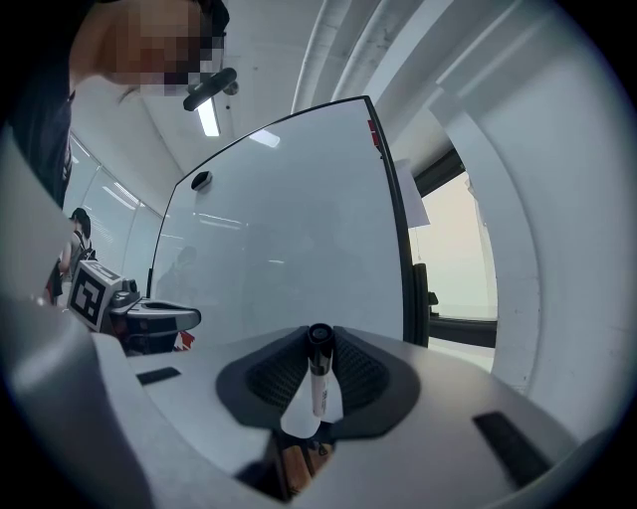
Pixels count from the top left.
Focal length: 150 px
Question: What's the depth of the black cap at pixel <319, 337> in this frame? Measure in millimetres. Number only.
Answer: 95

Question: What's the depth of the point at <237, 218> in this frame? Measure in millimetres. Number only.
Answer: 389

Question: What's the depth of the white marker at pixel <318, 383> in this frame? Measure in millimetres. Number only.
Answer: 109

Question: What's the depth of the point at <272, 249> in this frame? Measure in millimetres. Number only.
Answer: 324

